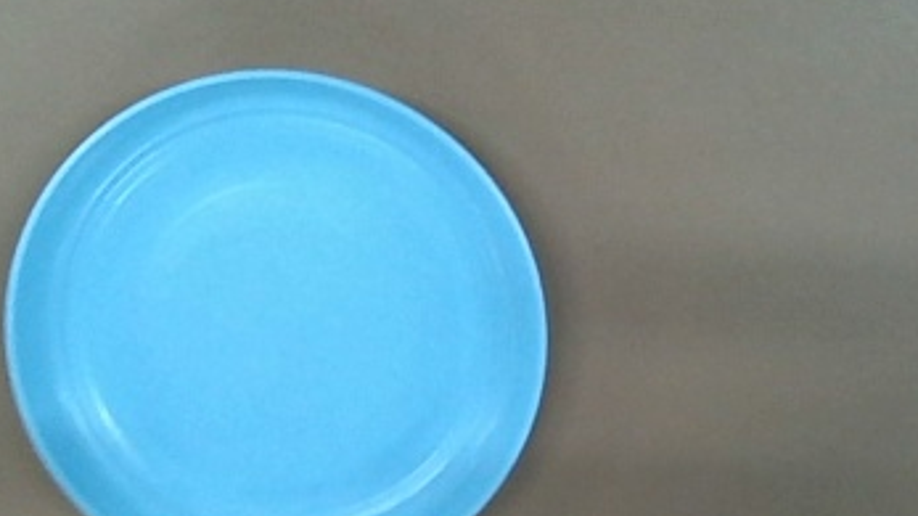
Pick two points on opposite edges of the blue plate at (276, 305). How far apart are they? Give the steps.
Real size ≈ 20.0 cm
Edge pixels: (6, 333), (546, 333)
Size in the image = 546 - 6 = 540 px
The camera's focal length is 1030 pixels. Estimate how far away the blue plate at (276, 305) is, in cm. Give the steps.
Depth = focal length × real size / size in the image = 1030 × 20.0 / 540 = 38.1 cm
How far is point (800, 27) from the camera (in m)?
0.374
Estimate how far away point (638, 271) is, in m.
0.395
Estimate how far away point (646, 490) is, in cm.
41.5
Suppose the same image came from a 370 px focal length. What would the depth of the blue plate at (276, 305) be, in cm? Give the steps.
Depth = focal length × real size / size in the image = 370 × 20.0 / 540 = 13.7 cm
